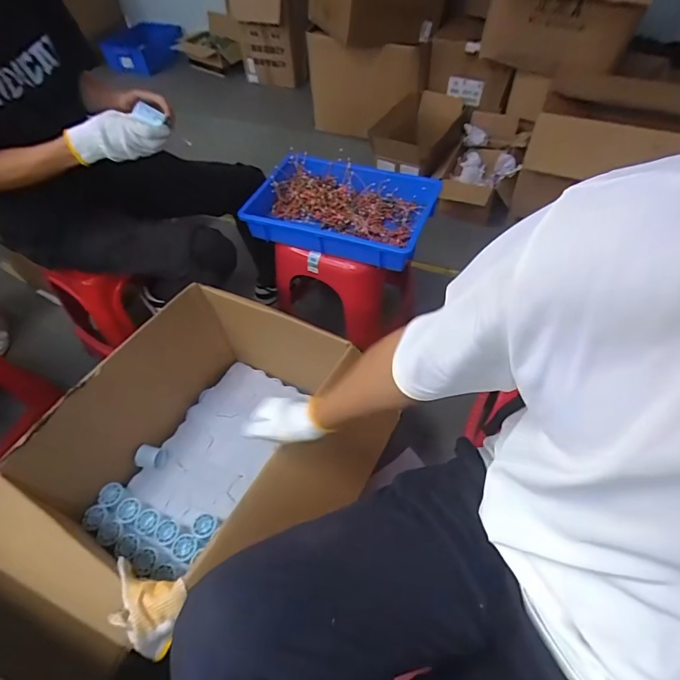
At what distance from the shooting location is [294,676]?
0.339 meters

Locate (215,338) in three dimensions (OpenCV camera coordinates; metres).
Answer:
(-0.351, -0.005, 1.233)

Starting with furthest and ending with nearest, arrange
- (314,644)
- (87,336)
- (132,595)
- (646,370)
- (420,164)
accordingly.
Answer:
(420,164) → (87,336) → (132,595) → (314,644) → (646,370)

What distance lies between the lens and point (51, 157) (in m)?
0.853

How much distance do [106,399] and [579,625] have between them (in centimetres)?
96.1

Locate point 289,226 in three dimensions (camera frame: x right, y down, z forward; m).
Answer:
(-0.123, -0.276, 1.069)

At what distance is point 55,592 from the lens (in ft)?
2.259

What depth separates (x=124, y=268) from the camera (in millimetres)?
1050

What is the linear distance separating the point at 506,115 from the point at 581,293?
2.479m

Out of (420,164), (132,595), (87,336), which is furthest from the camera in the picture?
(420,164)

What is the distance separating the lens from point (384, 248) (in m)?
1.012

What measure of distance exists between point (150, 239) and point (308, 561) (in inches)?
36.52

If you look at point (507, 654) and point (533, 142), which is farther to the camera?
point (533, 142)

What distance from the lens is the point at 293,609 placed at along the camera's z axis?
0.354 m

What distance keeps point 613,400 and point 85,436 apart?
1.029 metres

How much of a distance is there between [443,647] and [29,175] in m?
1.048

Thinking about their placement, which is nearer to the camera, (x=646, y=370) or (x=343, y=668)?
(x=646, y=370)

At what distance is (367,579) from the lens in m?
0.391

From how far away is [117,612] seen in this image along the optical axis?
2.068 ft

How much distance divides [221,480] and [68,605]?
475mm

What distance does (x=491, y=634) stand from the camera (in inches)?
17.84

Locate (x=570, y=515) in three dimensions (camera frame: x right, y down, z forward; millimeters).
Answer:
(176, 134, 334)

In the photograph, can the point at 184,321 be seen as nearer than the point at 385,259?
No
